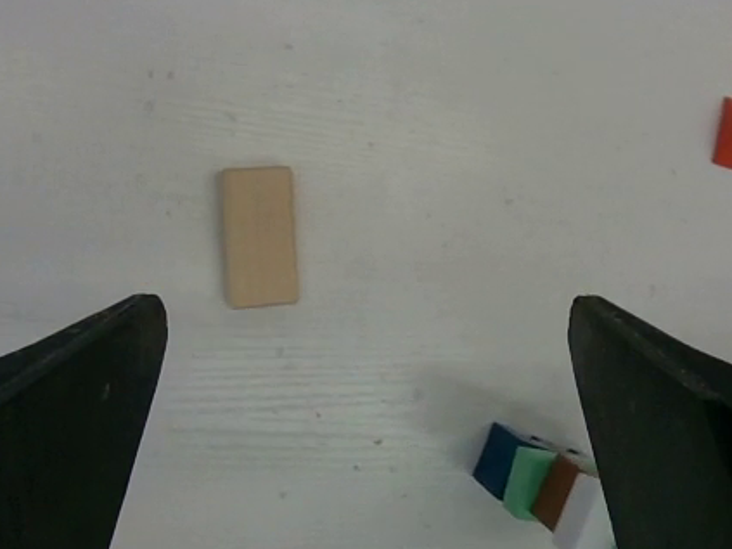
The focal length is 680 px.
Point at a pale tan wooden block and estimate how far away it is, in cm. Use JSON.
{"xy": [256, 196], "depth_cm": 28.5}
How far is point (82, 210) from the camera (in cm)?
27.6
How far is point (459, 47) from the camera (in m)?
0.33
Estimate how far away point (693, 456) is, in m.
0.09
